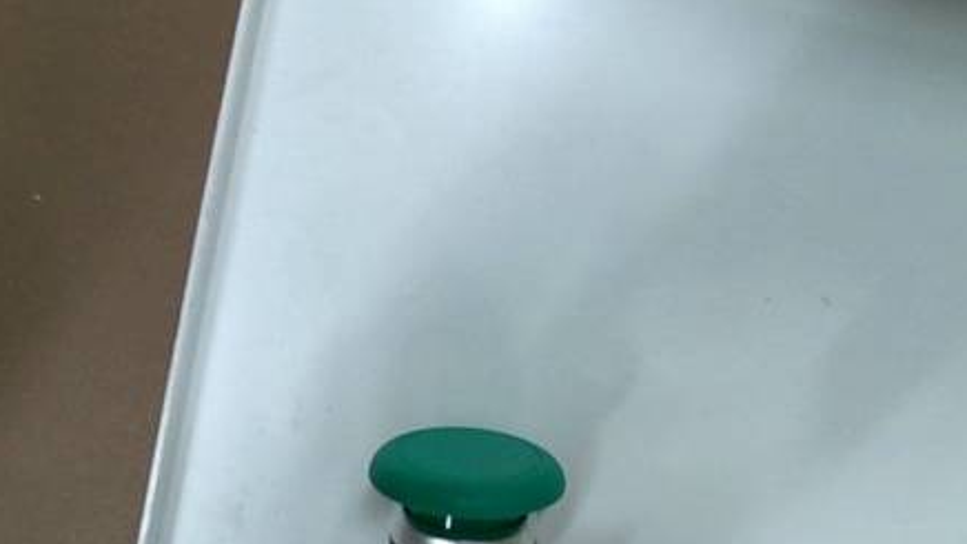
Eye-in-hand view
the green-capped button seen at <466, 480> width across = 0.037 m
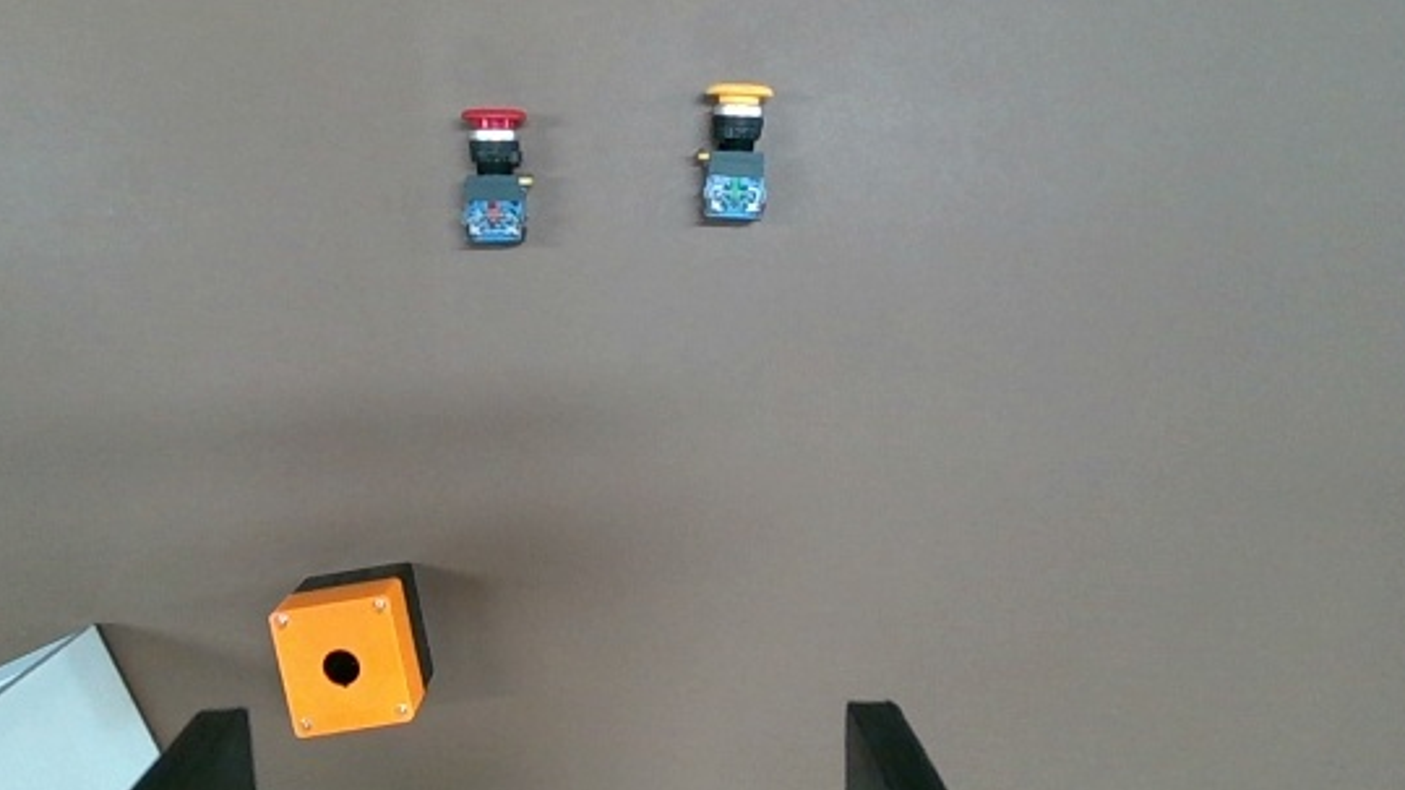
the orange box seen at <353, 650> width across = 0.086 m
